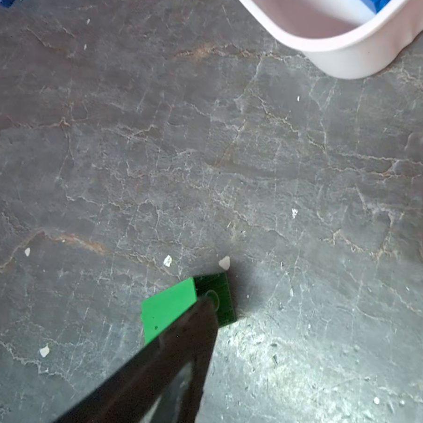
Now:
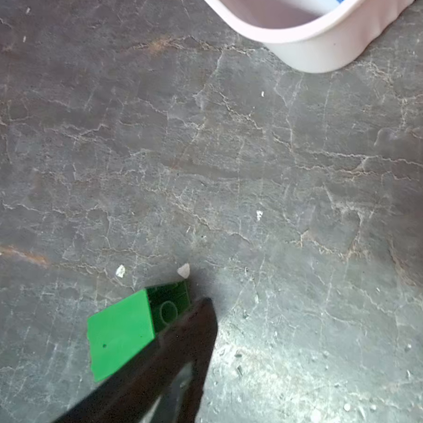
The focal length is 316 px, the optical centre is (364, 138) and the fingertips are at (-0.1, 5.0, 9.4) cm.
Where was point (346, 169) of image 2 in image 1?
[377, 172]
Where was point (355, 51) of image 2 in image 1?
[387, 58]
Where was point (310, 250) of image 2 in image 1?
[342, 248]
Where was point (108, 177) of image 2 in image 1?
[157, 174]
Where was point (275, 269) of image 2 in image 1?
[309, 264]
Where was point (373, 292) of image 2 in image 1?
[403, 291]
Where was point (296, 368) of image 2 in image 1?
[328, 360]
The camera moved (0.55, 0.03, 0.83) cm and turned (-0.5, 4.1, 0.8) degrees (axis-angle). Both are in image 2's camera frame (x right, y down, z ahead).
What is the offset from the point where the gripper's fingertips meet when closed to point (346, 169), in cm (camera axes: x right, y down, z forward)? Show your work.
In image 1: (377, 172)
Lens distortion: small
Corrected for the turn = (377, 172) rotated by (0.5, -4.1, -0.8) degrees = (355, 169)
Shift in x = 355 - 346 = 9 px, too small to triangulate
Estimated depth: about 20.4 cm
Right of the camera = (x - centre x) * depth / focal length = (346 - 364) * 20.4 / 316 = -1.2 cm
Down from the camera = (y - centre y) * depth / focal length = (169 - 138) * 20.4 / 316 = 2.0 cm
Offset = (right, down, depth) - fingertips = (-1.2, 2.0, 20.4) - (-0.1, 5.0, 9.4) = (-1.1, -3.0, 11.0) cm
Is that point where the fingertips would close? no
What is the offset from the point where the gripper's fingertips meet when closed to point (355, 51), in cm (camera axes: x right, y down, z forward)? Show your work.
In image 1: (387, 58)
Lens distortion: small
Corrected for the turn = (387, 58) rotated by (0.5, -4.1, -0.8) degrees = (363, 55)
Shift in x = 363 - 355 = 8 px, too small to triangulate
Estimated depth: about 20.6 cm
Right of the camera: about -0.6 cm
Down from the camera: about -5.3 cm
Offset = (right, down, depth) - fingertips = (-0.6, -5.3, 20.6) - (-0.1, 5.0, 9.4) = (-0.5, -10.3, 11.2) cm
Is that point where the fingertips would close? no
